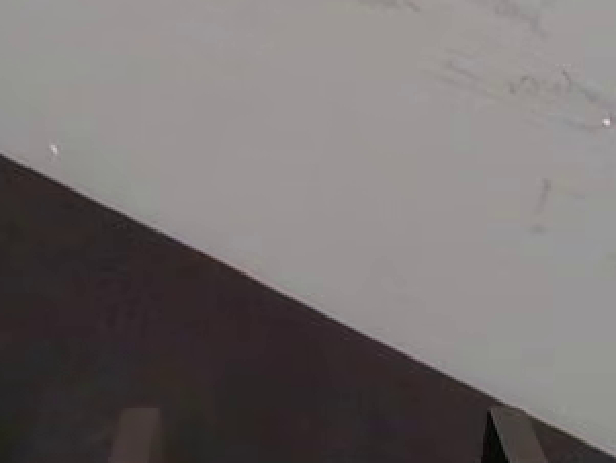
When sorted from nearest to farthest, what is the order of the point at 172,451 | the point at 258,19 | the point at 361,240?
the point at 172,451, the point at 258,19, the point at 361,240

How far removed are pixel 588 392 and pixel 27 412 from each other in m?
0.28

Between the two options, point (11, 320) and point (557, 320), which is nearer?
point (11, 320)

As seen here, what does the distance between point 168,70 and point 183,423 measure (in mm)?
186

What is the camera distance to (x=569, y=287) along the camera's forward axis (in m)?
0.41

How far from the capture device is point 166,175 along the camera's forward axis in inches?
17.57

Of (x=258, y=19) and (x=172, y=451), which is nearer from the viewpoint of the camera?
(x=172, y=451)

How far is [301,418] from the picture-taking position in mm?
366

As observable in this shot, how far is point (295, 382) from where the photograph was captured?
38.6 centimetres

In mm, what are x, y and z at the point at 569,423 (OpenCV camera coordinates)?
(139, 102, 435)

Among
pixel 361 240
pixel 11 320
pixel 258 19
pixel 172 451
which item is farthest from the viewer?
pixel 361 240

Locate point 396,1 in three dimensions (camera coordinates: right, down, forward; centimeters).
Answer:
(4.1, -10.8, 37.5)

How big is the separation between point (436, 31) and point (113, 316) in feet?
0.66

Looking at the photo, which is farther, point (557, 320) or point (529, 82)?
point (557, 320)

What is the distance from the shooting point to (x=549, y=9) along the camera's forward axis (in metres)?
0.36

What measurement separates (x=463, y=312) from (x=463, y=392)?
0.04 metres

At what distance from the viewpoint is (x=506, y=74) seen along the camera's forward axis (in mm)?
374

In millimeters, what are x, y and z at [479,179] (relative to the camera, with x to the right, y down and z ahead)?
(84, -26, 397)

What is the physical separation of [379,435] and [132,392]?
11.5 cm

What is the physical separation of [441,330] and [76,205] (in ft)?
0.69

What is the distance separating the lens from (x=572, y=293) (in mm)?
407

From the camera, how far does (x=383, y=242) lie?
42.5 cm

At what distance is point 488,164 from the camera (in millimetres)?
393
